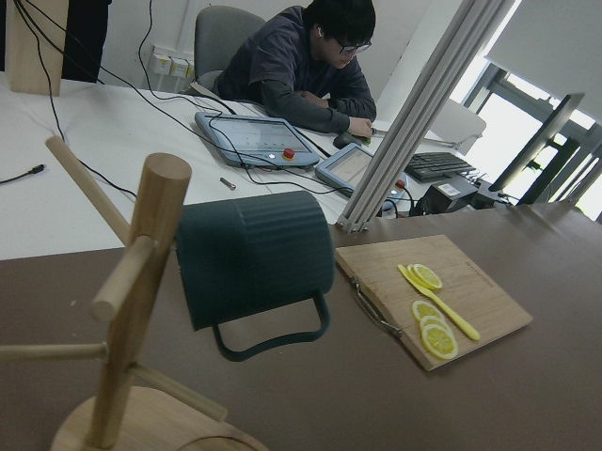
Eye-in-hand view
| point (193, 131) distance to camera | 42 in |
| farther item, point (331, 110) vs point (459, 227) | Point (331, 110) |
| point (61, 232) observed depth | 28 in |
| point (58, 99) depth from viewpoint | 40 in |
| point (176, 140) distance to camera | 40 in |
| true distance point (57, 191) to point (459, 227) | 29 in |
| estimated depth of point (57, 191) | 31 in |
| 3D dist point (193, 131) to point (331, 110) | 16 in |
